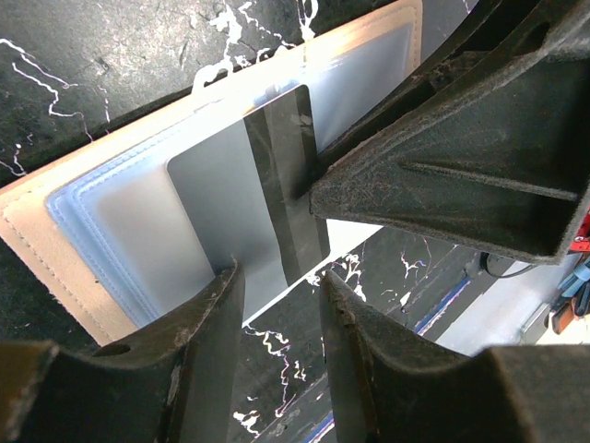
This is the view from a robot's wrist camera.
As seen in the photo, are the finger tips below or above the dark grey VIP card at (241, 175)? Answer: Below
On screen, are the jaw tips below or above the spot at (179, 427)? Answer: Above
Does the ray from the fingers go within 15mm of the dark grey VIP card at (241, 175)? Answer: No
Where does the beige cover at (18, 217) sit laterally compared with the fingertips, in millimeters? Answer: Left 66mm
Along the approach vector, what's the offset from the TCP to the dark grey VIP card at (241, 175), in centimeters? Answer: 2.0cm
